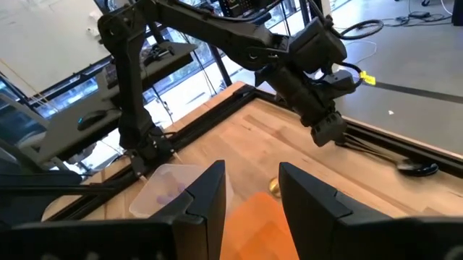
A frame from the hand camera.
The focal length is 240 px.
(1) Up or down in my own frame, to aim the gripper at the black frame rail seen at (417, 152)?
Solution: Down.
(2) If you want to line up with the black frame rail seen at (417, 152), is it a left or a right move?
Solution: Right.
